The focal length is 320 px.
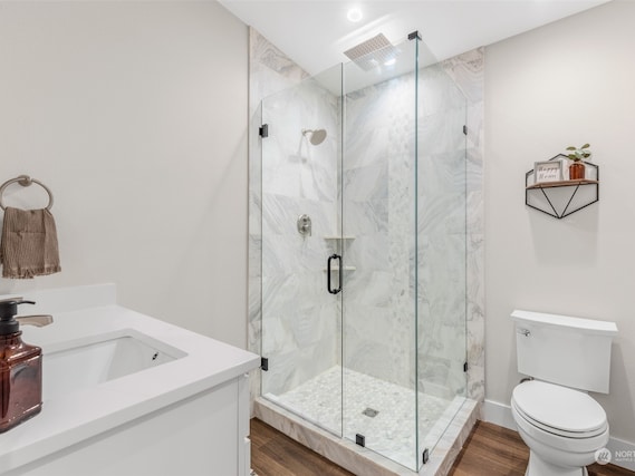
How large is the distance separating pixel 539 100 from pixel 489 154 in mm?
420

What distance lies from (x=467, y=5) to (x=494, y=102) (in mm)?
656

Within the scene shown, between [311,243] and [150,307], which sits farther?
[311,243]

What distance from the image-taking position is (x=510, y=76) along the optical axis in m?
2.19

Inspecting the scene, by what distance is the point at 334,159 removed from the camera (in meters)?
2.47

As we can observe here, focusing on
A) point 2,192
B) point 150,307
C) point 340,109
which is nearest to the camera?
point 2,192

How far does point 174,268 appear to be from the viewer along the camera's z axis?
1.75 meters

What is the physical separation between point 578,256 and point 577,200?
34cm

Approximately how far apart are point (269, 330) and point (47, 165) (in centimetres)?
157

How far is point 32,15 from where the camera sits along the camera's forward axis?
1.25 metres

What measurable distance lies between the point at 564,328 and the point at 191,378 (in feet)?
6.63

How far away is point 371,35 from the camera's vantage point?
2194 millimetres

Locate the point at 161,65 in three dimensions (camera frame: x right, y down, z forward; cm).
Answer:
(-81, -90, 167)

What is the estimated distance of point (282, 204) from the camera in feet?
7.82

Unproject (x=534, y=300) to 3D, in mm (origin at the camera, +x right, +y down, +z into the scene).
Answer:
(1407, 406, 2084)

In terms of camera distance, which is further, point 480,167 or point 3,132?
point 480,167

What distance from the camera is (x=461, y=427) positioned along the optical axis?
6.38ft

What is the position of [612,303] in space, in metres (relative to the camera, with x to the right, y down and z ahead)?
(1.70, 0.38, 1.84)

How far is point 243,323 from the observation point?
2.15 metres

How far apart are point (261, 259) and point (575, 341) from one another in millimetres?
1939

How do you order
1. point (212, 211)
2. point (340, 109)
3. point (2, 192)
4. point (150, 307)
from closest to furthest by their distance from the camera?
point (2, 192) < point (150, 307) < point (212, 211) < point (340, 109)

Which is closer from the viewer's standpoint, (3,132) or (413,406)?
(3,132)

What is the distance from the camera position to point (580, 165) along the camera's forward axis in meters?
1.86
